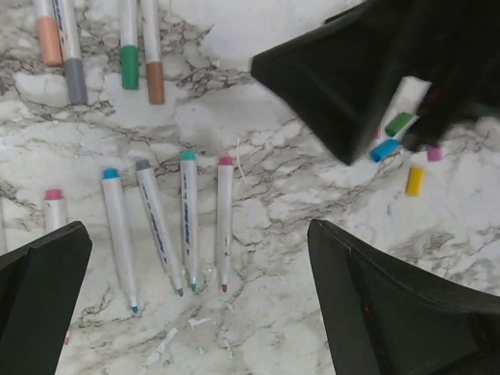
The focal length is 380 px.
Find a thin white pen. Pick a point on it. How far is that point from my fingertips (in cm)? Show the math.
Where the fingertips would meet: at (197, 228), depth ≈ 14.9 cm
Thin white pen: at (187, 157), depth ≈ 29.7 cm
Forward = object depth − fingertip depth = 29.7 − 14.9 = 14.8 cm
Right of the fingertips ≈ -1.5 cm
Down from the fingertips ≈ -3.8 cm
Distance = √(forward² + right² + down²) = √(14.8² + (-1.5)² + (-3.8)²) = 15.4 cm
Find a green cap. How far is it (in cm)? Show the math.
Pixel: (130, 65)
Opposite edges: (129, 45), (129, 88)
Span in pixels = 88 − 45 = 43 px
Real span ≈ 3.1 cm
Depth = focal length × real span / span in pixels = 380 × 3.1 / 43 = 27.4 cm
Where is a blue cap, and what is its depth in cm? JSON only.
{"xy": [111, 172], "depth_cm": 27.6}
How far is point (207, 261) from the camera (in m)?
0.32
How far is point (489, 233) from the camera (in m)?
0.46
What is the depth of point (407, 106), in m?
0.40
